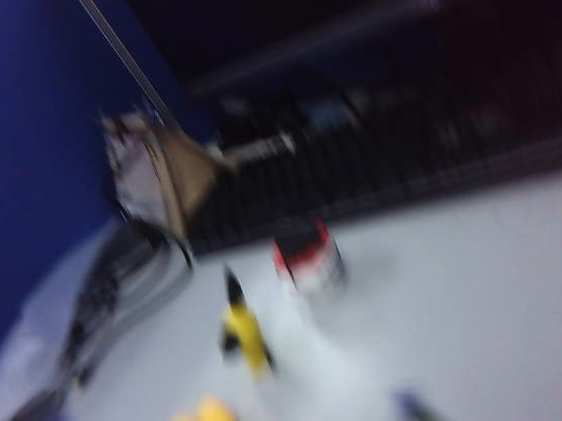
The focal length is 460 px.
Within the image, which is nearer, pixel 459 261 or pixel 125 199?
pixel 459 261

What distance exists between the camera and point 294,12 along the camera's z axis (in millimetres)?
453

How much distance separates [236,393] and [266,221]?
0.18 meters

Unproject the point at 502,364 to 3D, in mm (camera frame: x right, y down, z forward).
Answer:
(130, 91, 277)

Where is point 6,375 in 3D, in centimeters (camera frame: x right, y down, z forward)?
(-28.4, 17.1, 47.5)

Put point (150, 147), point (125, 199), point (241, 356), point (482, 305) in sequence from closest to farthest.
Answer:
point (482, 305) < point (241, 356) < point (150, 147) < point (125, 199)

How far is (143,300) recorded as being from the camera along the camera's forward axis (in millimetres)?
547

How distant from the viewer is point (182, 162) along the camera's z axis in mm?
592

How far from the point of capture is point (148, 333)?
0.49 meters

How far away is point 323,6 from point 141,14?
0.20m

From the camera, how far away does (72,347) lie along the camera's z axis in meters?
0.53

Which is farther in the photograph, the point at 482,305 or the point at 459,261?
the point at 459,261

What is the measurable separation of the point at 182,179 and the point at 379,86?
27.4cm

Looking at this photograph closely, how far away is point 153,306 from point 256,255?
5.40 inches

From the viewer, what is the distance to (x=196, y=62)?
53.0 cm

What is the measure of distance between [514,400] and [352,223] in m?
0.22

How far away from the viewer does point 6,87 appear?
0.60 metres

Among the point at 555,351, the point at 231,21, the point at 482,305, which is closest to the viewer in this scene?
the point at 555,351

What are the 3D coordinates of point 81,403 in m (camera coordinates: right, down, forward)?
(-0.198, 0.191, 0.456)

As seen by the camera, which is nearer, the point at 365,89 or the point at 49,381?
the point at 49,381

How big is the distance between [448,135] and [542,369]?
0.731 ft

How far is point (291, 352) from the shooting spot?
36.7cm

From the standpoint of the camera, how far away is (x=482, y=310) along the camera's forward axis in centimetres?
31.0
